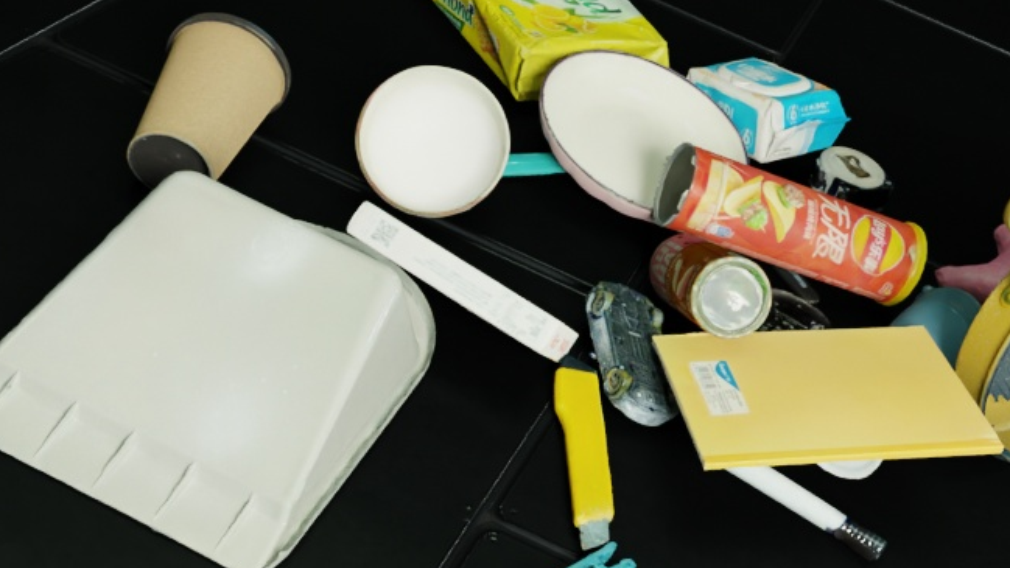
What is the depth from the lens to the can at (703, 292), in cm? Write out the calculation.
Edges: (649, 264), (770, 312)
True size across the line of sight ≈ 9.3 cm
Apparent size = √((770 - 649)² + (312 - 264)²) = 130 px
Focal length ≈ 1430 px
Distance from the camera = focal length · true size / apparent size = 1430 · 9.3 / 130 = 102.3 cm
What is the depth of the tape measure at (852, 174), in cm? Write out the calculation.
Edges: (814, 162), (892, 189)
True size across the line of sight ≈ 7.4 cm
Apparent size = √((892 - 814)² + (189 - 162)²) = 83 px
Distance from the camera = focal length · true size / apparent size = 1430 · 7.4 / 83 = 127.5 cm
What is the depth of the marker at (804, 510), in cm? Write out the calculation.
Edges: (743, 467), (882, 554)
True size across the line of sight ≈ 11.0 cm
Apparent size = √((882 - 743)² + (554 - 467)²) = 164 px
Distance from the camera = focal length · true size / apparent size = 1430 · 11.0 / 164 = 95.9 cm
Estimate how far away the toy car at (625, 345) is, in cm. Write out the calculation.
Edges: (619, 283), (640, 425)
True size across the line of sight ≈ 10.1 cm
Apparent size = √((640 - 619)² + (425 - 283)²) = 144 px
Distance from the camera = focal length · true size / apparent size = 1430 · 10.1 / 144 = 100.3 cm
